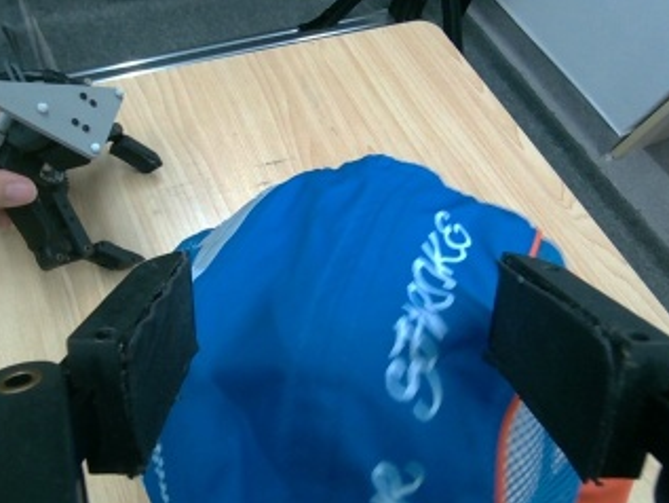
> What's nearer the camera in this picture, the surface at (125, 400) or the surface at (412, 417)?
Comparing the surface at (125, 400) with the surface at (412, 417), the nearer to the camera is the surface at (125, 400).
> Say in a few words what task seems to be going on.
Gripping or handling a fabric item
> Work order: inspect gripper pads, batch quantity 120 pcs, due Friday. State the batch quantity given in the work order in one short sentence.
The batch quantity is 120 pcs.
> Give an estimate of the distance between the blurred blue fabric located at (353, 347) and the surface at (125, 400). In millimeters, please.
The segment joining the blurred blue fabric located at (353, 347) and the surface at (125, 400) has a length of 66 millimeters.
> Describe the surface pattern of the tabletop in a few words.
Light wood grain
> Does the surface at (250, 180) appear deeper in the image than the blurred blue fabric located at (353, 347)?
Yes
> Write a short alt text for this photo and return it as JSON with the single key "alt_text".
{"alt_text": "A blue fabric item with white lettering lies on a light wooden table between two black gripper jaws, with another robotic gripper at the left."}
